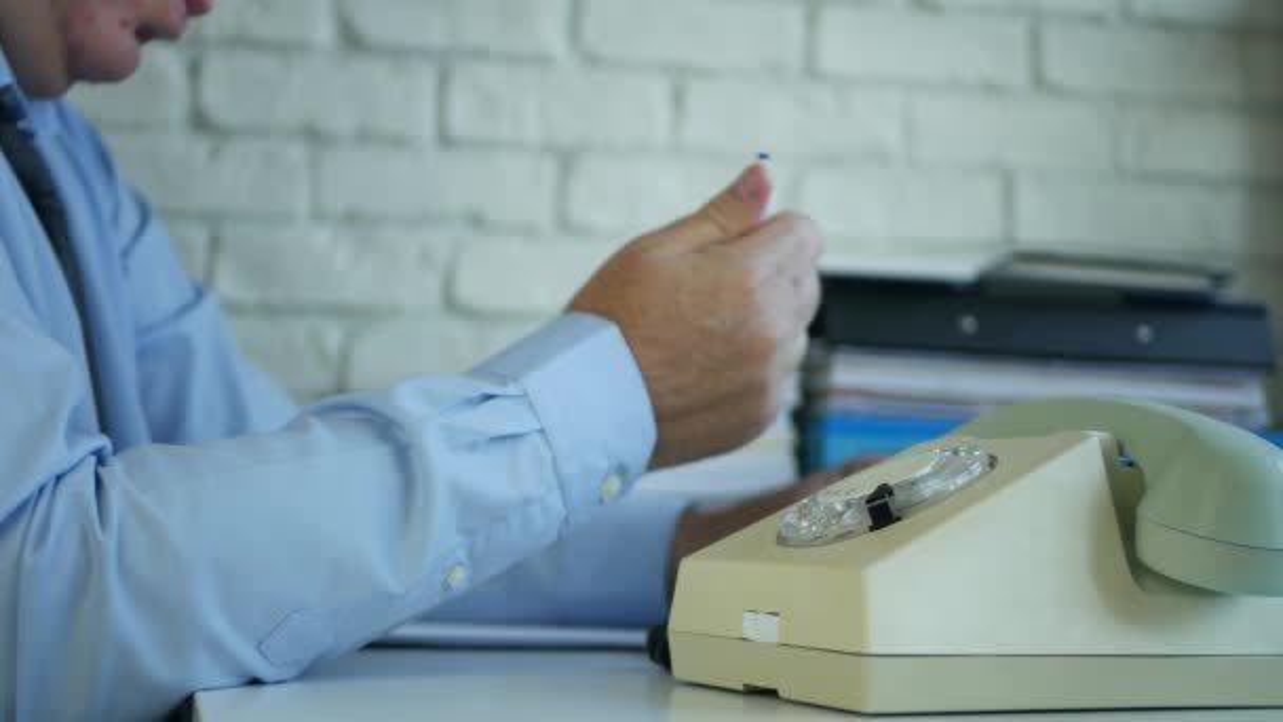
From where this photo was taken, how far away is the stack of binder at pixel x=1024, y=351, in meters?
The stack of binder at pixel x=1024, y=351 sits about 1.519 meters away.
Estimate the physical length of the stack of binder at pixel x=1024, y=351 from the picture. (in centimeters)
It's 28.9 centimeters long.
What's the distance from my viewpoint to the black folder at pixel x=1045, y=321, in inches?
I'd estimate 59.9 inches.
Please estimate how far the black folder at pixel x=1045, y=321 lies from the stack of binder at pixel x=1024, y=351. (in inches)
~0.9 inches
